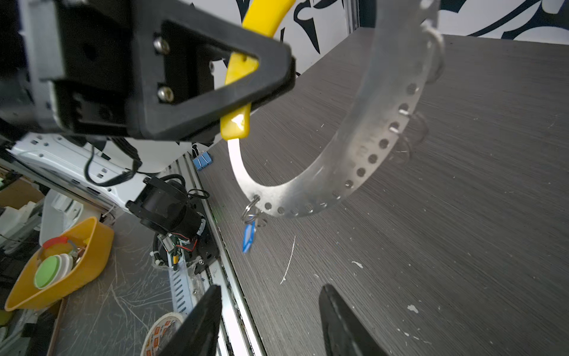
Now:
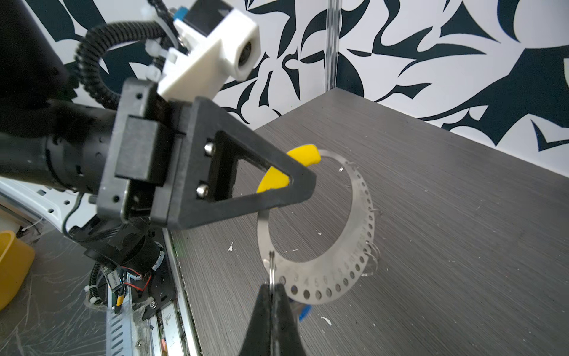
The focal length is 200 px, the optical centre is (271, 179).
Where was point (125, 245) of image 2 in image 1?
[170, 214]
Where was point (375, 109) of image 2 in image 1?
hidden
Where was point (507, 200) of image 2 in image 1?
out of view
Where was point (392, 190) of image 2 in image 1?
[431, 127]
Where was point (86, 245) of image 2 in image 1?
[140, 215]
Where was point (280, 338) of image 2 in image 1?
on the gripper
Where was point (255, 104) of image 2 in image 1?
hidden
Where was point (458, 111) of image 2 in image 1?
[524, 11]
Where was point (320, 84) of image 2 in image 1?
[341, 29]
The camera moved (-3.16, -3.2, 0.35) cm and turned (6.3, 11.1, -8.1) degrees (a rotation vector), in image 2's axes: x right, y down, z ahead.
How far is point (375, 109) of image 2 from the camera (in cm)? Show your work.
Same point in image 1: hidden, so can't triangulate
Estimated depth ≈ 64.6 cm
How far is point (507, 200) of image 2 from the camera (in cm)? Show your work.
Same point in image 1: out of view, so can't triangulate
Estimated depth ≈ 37.5 cm
